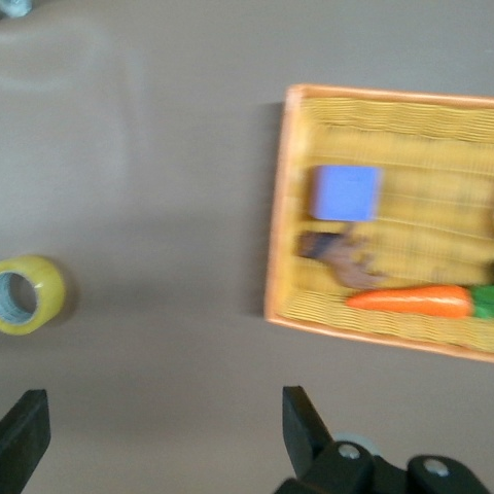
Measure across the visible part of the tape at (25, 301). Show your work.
Physical span: about 10.2 cm
Edge pixels: (5, 261), (38, 327)
Span in the image = sqrt((38 - 5)^2 + (327 - 261)^2) = 74 px
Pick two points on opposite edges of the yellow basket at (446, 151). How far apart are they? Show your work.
Physical span: about 28.1 cm
Edge pixels: (392, 344), (410, 93)
Span in the image = sqrt((410 - 392)^2 + (344 - 93)^2) = 252 px
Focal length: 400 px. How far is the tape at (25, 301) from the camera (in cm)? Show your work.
Distance from the camera = focal length * physical span / span in the image = 400 * 10.2 / 74 = 55.1 cm
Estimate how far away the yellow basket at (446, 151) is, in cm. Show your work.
Distance from the camera = focal length * physical span / span in the image = 400 * 28.1 / 252 = 44.6 cm
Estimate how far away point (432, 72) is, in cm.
47.0
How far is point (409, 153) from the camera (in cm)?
48.6
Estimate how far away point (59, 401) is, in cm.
61.2
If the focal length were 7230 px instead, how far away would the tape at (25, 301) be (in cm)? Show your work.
Distance from the camera = focal length * physical span / span in the image = 7230 * 10.2 / 74 = 996.6 cm
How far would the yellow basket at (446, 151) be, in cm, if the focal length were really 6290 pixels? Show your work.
Distance from the camera = focal length * physical span / span in the image = 6290 * 28.1 / 252 = 701.4 cm
